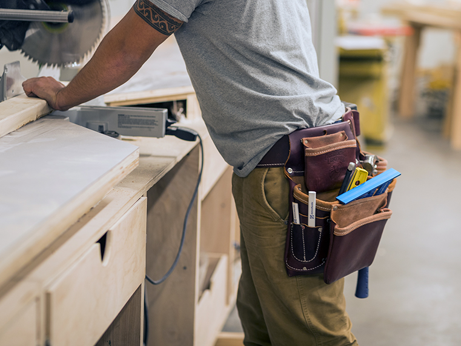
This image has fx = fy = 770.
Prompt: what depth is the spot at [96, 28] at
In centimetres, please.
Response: Estimated at 212.2 cm.

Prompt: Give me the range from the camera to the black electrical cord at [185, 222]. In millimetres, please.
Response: It's about 2013 mm away.

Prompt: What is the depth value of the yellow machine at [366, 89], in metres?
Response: I'd estimate 4.586 m.

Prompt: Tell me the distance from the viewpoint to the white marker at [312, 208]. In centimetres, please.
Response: Roughly 180.3 cm.

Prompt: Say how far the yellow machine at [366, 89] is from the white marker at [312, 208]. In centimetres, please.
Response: Somewhere around 286.3 cm.

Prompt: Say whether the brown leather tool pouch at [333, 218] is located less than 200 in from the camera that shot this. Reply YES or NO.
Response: YES

